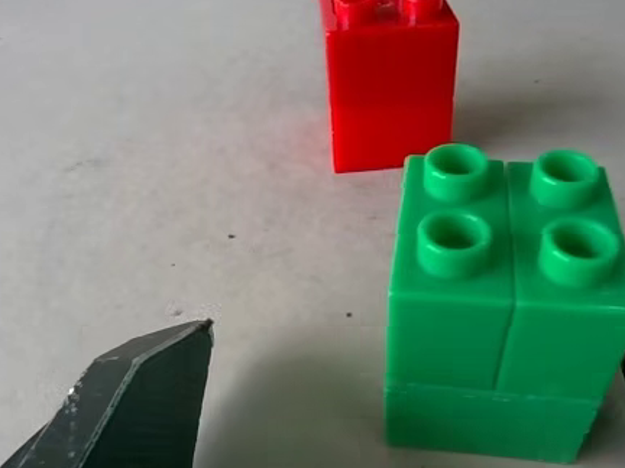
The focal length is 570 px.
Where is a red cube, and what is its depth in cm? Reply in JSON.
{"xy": [391, 32], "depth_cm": 13.3}
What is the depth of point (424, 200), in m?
0.088
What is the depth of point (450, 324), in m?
0.078
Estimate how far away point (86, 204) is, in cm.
15.0
